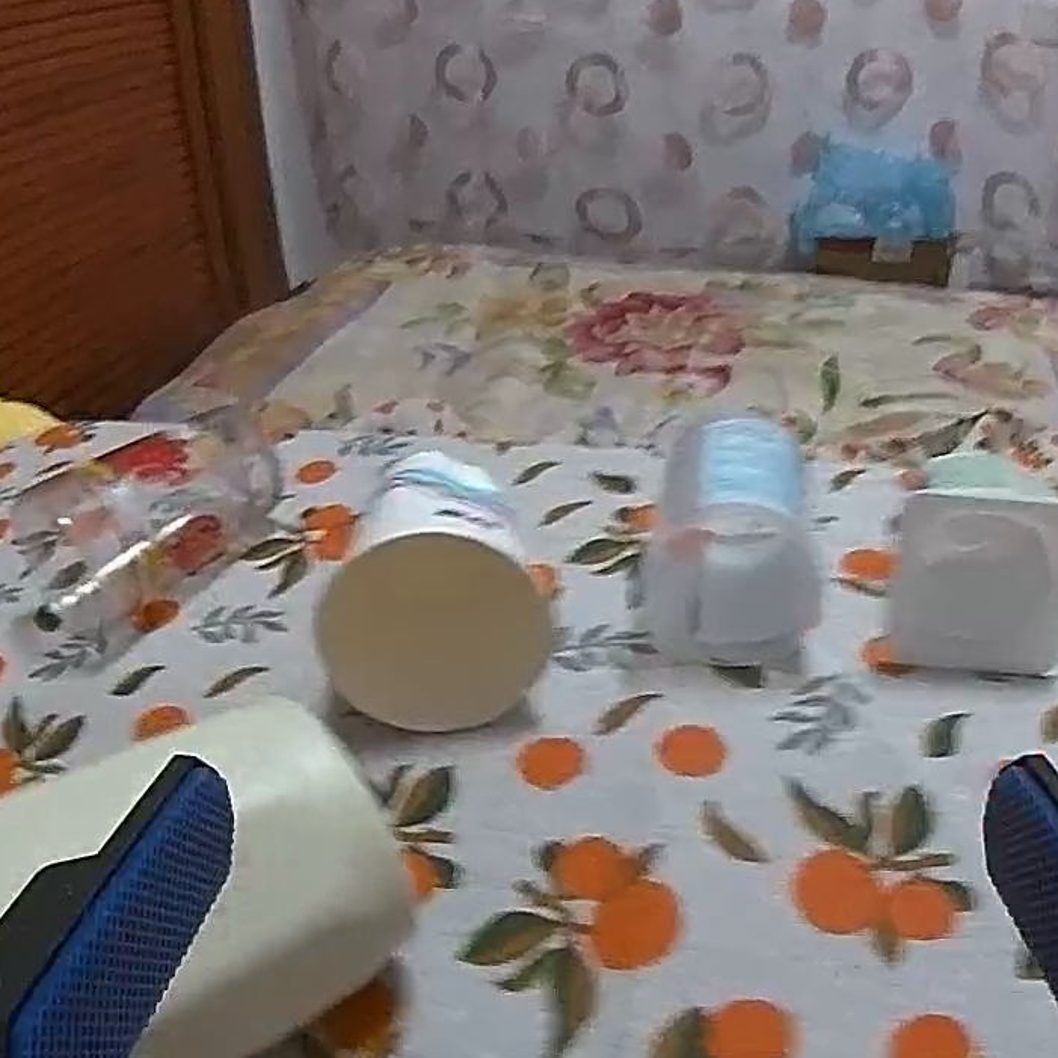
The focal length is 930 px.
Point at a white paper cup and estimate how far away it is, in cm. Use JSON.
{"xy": [432, 625], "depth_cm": 26.6}
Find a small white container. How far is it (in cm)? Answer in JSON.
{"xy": [986, 584], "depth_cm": 28.1}
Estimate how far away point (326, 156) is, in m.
2.25
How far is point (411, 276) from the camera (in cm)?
143.8
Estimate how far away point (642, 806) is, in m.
0.26
